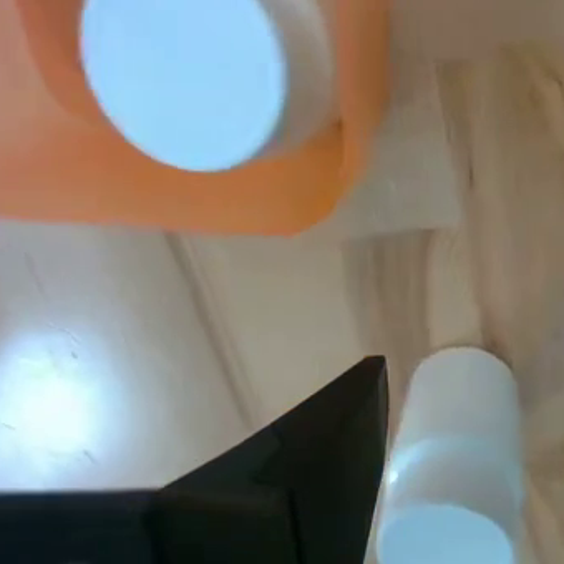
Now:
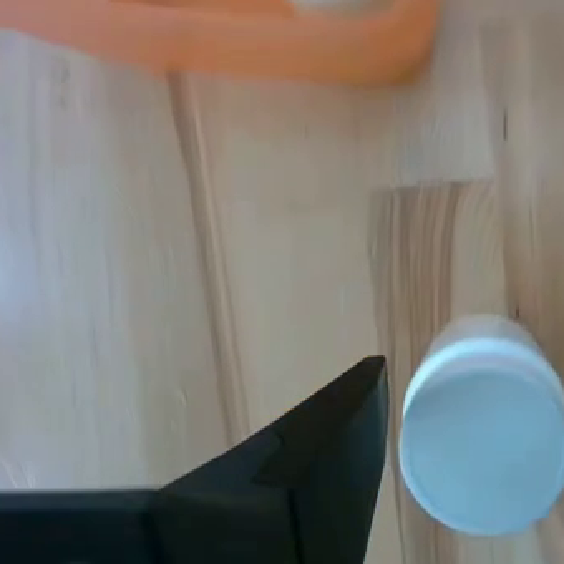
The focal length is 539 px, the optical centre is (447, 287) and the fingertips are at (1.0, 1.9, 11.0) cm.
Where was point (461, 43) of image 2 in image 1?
[419, 82]
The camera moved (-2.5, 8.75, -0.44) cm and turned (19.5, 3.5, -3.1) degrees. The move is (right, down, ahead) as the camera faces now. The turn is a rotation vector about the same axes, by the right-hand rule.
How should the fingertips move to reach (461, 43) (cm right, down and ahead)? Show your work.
Match in image 1: (419, 82)
Lens distortion: small
With the camera's turn undone = (419, 82) rotated by (-19.5, -3.5, 3.1) degrees = (394, 272)
Parallax in y = 272 - 43 = 229 px
Pixels from centre = 272 - 287 = -15 px
Depth = (focal length * move down - pixels from centre * move ahead) / parallax = (539 * 8.75 - (-15) * (-0.44)) / 229 = (4716.25 - 6.6) / 229 = 4709.65 / 229 = 20.6 cm
Right of the camera = (x - centre x) * depth / focal length = (461 - 447) * 20.6 / 539 = 0.5 cm
Down from the camera = (y - centre y) * depth / focal length = (43 - 287) * 20.6 / 539 = -9.3 cm
From the fingertips = (right, down, depth) - fingertips = (0.5, -9.3, 20.6) - (1.0, 1.9, 11.0) = (-0.5, -11.2, 9.6) cm
Between the fingers? no
